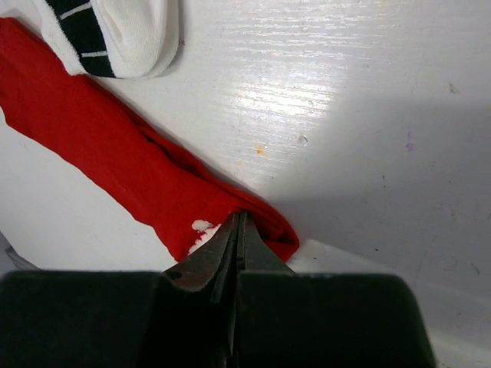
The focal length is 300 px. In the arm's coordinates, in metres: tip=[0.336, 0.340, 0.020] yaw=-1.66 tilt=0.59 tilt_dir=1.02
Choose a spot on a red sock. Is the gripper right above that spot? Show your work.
Red sock: pixel (67, 113)
Where the gripper would land: (249, 210)
Gap right in the image ≈ -0.119 m
Gap up in the image ≈ 0.032 m
Image right, in the arm's axes = (cos(yaw), sin(yaw)) = (cos(-1.66), sin(-1.66)) = (-0.089, -0.996)
Image up, in the arm's axes = (-sin(yaw), cos(yaw)) = (0.996, -0.089)
Move = gap right × image right + gap up × image up = -0.119 × (-0.089, -0.996) + 0.032 × (0.996, -0.089) = (0.042, 0.116) m
New position = tip + move = (0.336, 0.340) + (0.042, 0.116) = (0.378, 0.456) m
Distance to move = √(0.042² + 0.116²) = 0.123 m
Lined up (within 0.02 m)? 0.123 ≥ 0.02, so no
